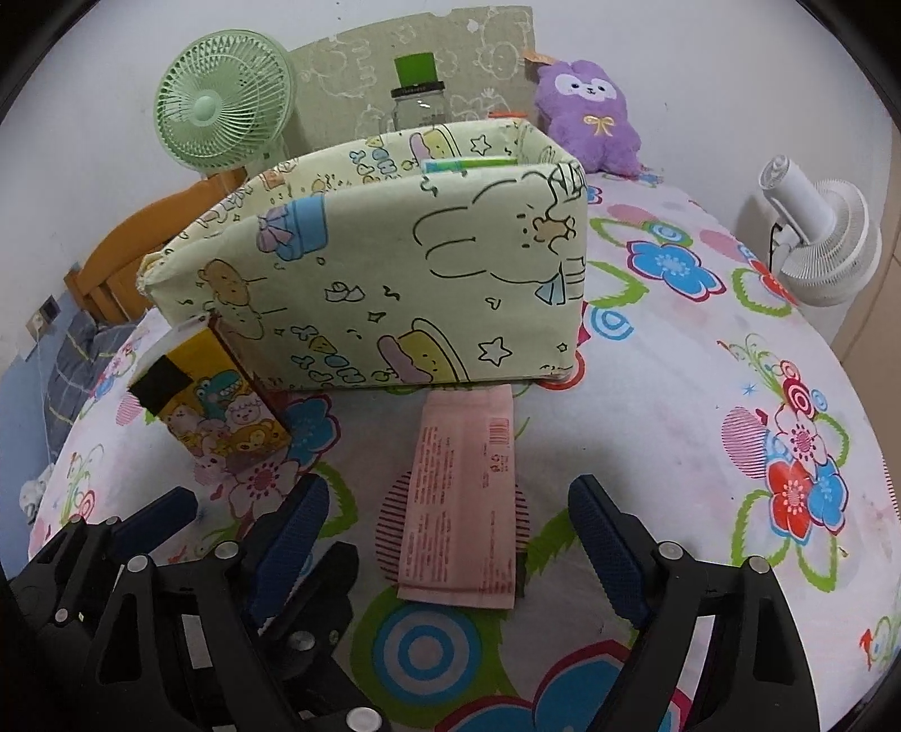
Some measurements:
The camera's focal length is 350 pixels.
1. What's the grasp width for the flat pink tissue pack @ <465, 496> (cm)? A rough figure will do. Don't use digits.
four centimetres
2. When you look at this photo, can you tell me which of the two, the purple plush or the yellow pack @ <212, 394>, is positioned farther away from the camera that took it?
the purple plush
3. So how far away from us is the box in this picture (cm)? A rough figure will do. Don't use digits.
eleven centimetres
